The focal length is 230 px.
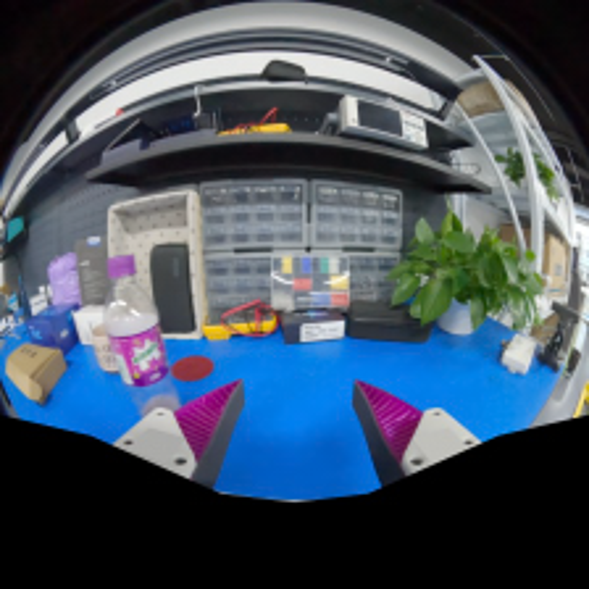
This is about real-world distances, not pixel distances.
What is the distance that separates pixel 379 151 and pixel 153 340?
0.517 m

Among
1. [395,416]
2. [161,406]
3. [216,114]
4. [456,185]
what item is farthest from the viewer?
[456,185]

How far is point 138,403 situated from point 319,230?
53.7 cm

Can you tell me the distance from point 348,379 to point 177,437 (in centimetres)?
34.3

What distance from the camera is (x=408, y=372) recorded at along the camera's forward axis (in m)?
0.381

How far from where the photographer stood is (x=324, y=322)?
1.659 ft

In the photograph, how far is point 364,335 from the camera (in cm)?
50.9

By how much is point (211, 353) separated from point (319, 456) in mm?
319

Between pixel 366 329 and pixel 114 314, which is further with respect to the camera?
pixel 366 329

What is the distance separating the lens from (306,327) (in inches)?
19.65

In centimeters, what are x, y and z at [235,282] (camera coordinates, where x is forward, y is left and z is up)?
(58.4, 15.6, 2.9)

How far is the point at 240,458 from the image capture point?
0.217m

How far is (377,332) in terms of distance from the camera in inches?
19.63

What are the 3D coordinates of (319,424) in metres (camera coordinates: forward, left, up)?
(0.278, -0.033, -0.179)

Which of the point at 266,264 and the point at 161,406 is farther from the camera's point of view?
the point at 266,264

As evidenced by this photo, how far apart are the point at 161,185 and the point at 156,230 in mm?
258

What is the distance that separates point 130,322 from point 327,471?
254 mm

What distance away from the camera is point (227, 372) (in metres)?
0.398

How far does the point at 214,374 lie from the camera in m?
0.385

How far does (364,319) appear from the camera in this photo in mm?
496

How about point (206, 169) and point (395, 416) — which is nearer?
point (395, 416)

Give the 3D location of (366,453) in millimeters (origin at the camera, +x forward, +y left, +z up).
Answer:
(221, -88, -196)

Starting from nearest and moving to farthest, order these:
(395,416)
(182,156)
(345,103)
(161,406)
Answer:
(395,416), (161,406), (345,103), (182,156)
